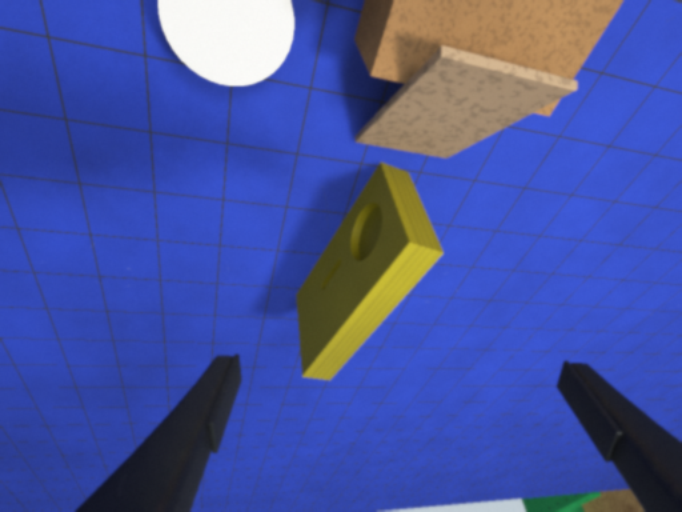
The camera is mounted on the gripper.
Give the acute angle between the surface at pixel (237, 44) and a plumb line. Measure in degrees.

90 deg

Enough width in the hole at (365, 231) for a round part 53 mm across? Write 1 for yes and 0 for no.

0

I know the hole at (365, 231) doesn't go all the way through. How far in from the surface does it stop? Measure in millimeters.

6 mm

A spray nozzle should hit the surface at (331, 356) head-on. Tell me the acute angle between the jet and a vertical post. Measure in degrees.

0 deg

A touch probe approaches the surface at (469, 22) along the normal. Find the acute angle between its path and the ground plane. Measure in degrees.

90 deg

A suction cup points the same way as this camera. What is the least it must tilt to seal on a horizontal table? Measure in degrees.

46 deg

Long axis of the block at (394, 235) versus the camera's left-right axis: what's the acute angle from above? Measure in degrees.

63 deg

